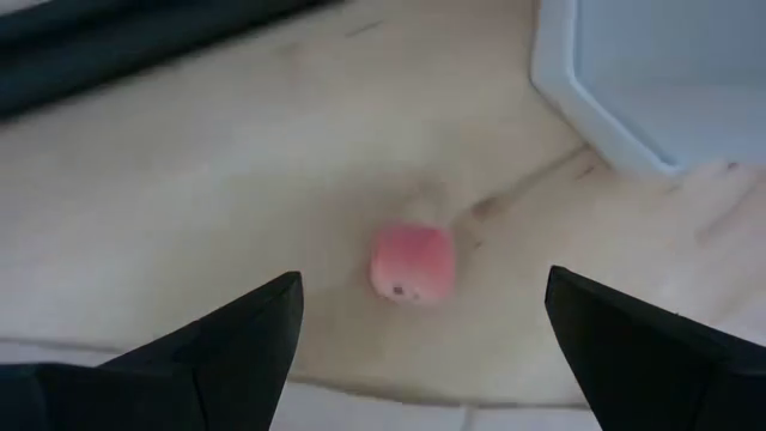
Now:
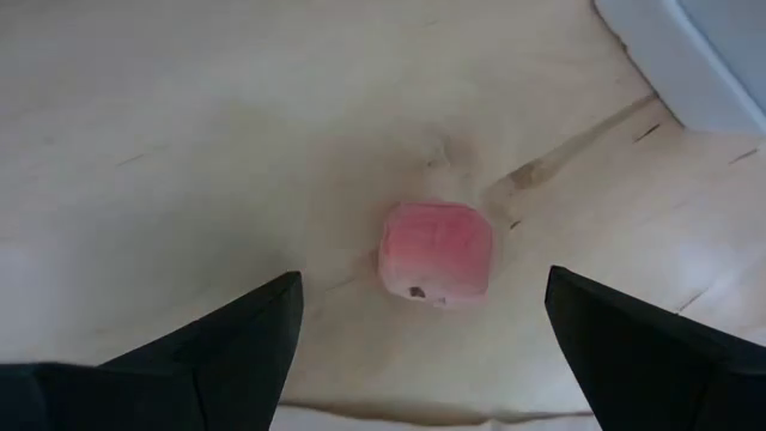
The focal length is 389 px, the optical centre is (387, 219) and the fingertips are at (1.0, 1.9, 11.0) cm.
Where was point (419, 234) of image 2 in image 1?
[400, 247]
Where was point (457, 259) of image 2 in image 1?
[427, 265]
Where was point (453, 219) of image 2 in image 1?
[428, 238]
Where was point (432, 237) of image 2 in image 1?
[411, 250]
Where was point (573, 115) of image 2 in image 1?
[522, 160]
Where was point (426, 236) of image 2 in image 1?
[406, 249]
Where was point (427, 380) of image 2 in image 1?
[411, 366]
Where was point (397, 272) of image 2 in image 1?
[383, 276]
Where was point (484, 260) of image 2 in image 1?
[454, 268]
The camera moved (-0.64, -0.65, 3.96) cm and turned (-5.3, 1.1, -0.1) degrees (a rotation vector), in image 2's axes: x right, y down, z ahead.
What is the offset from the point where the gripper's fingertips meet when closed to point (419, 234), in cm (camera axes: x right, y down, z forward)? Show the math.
Match in image 1: (400, 247)
Lens distortion: small
Corrected for the turn = (400, 247) rotated by (5.3, -1.1, 0.1) degrees = (392, 211)
Disparity in x = 392 − 419 = -27 px
Pixels from centre = 392 − 387 = 5 px
Depth = (focal length × move right − pixels from centre × move ahead) / disparity = (389 × (-0.64) − 5 × 3.96) / (-27) = (-248.96 − 19.8) / (-27) = -268.76 / (-27) = 10.0 cm
Right of the camera = (x − centre x) × depth / focal length = (419 − 387) × 10.0 / 389 = 0.8 cm
Down from the camera = (y − centre y) × depth / focal length = (234 − 219) × 10.0 / 389 = 0.4 cm
From the fingertips = (right, down, depth) − fingertips = (0.8, 0.4, 10.0) − (1.0, 1.9, 11.0) = (-0.2, -1.5, -1.0) cm
If I closed now, would that point be between the fingertips? maybe
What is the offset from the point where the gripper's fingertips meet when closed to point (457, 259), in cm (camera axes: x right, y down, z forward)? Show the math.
Match in image 1: (427, 265)
Lens distortion: small
Corrected for the turn = (427, 265) rotated by (5.3, -1.1, 0.1) degrees = (419, 229)
Disparity in x = 419 − 457 = -38 px
Pixels from centre = 419 − 387 = 32 px
Depth = (focal length × move right − pixels from centre × move ahead) / disparity = (389 × (-0.64) − 32 × 3.96) / (-38) = (-248.96 − 126.72) / (-38) = -375.68 / (-38) = 9.9 cm
Right of the camera = (x − centre x) × depth / focal length = (457 − 387) × 9.9 / 389 = 1.8 cm
Down from the camera = (y − centre y) × depth / focal length = (259 − 219) × 9.9 / 389 = 1.0 cm
From the fingertips = (right, down, depth) − fingertips = (1.8, 1.0, 9.9) − (1.0, 1.9, 11.0) = (0.8, -0.9, -1.1) cm
If I closed now, would that point be between the fingertips? maybe
